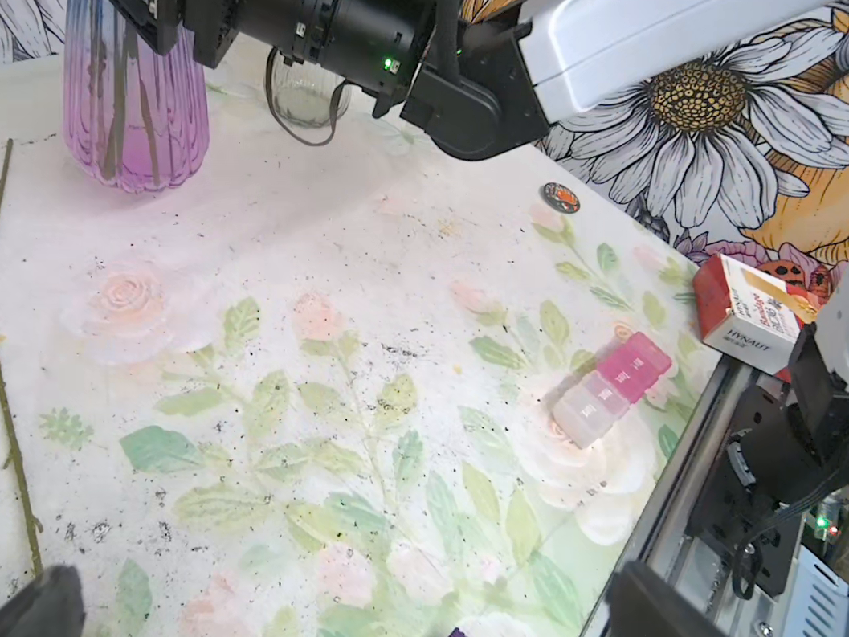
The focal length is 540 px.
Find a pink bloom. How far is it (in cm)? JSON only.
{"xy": [348, 580], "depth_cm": 33.5}
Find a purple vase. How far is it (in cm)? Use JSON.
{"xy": [134, 95], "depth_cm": 39.3}
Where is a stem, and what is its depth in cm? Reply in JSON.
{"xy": [16, 456], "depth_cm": 33.1}
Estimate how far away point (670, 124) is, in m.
0.69
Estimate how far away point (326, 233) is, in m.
0.53
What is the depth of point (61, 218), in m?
0.46
